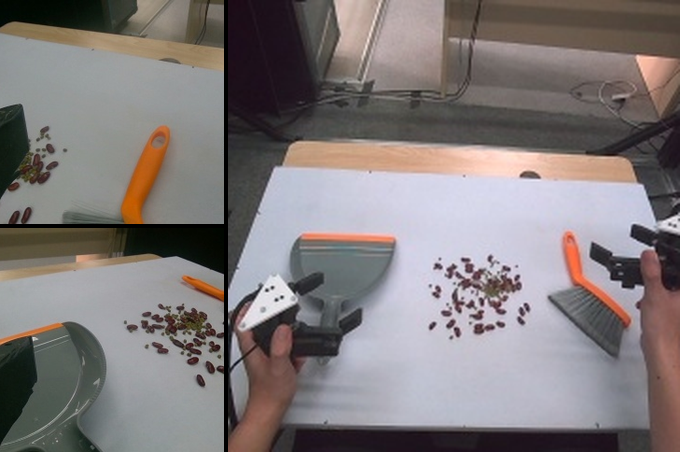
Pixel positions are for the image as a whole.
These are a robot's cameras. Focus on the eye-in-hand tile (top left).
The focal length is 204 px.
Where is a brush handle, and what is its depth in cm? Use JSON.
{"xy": [146, 172], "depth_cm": 21.0}
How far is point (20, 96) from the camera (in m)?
0.35
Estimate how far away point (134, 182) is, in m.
0.21
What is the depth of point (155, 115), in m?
0.28
